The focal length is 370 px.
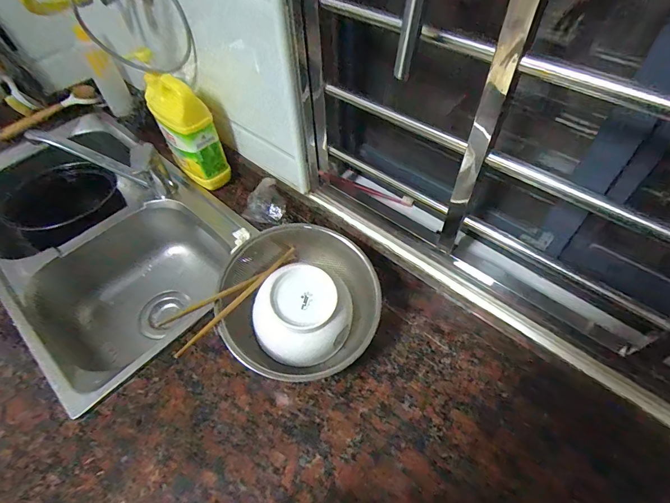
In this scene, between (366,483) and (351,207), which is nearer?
(366,483)

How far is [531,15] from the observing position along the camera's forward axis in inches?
11.29

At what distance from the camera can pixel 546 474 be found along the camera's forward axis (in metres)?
0.448

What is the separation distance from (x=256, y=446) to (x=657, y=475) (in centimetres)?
48.5

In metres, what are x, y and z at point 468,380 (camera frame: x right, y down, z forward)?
(0.190, 0.184, 0.523)

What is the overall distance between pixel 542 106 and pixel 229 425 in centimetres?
57.6

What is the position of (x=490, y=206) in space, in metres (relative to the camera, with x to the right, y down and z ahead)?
(0.226, -0.066, 0.535)

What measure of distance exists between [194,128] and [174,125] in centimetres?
4.6

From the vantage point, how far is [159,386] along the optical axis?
537 millimetres

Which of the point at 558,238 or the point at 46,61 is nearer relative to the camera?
the point at 558,238

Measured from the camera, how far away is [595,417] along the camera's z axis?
0.466m

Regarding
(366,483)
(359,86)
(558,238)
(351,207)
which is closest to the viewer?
(366,483)

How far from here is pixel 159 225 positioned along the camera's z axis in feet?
2.672

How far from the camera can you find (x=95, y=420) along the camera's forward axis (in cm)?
51.1

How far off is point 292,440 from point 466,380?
255 millimetres

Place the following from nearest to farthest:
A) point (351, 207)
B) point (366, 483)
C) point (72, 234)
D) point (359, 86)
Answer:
point (366, 483) < point (359, 86) < point (351, 207) < point (72, 234)

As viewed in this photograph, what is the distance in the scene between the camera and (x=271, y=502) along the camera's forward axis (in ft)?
1.466

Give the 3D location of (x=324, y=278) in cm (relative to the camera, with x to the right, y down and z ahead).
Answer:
(-1.5, 3.7, 50.7)

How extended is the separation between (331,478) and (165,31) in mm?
787

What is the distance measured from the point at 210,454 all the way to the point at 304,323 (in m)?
0.212

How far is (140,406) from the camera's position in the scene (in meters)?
0.523

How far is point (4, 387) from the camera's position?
53.8 centimetres

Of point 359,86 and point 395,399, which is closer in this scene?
point 395,399
